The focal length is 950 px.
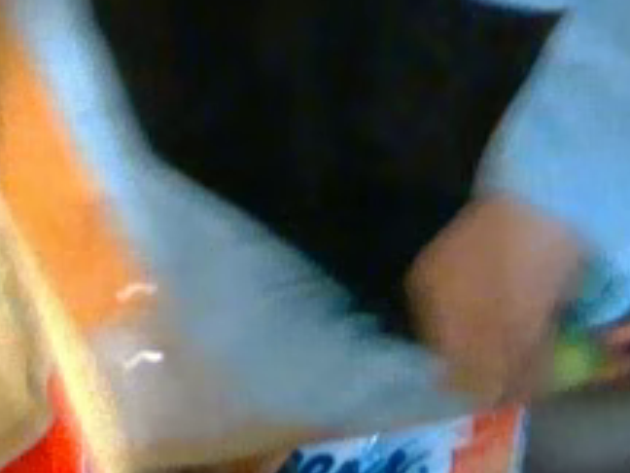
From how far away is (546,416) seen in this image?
18.9 centimetres

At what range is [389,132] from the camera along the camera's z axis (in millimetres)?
129

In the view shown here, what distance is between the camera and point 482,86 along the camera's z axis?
131 millimetres

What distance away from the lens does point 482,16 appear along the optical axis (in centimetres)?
12.9

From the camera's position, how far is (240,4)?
127mm

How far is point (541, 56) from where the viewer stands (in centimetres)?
13.1

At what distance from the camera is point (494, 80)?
131 millimetres

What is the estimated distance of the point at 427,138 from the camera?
12.9 cm
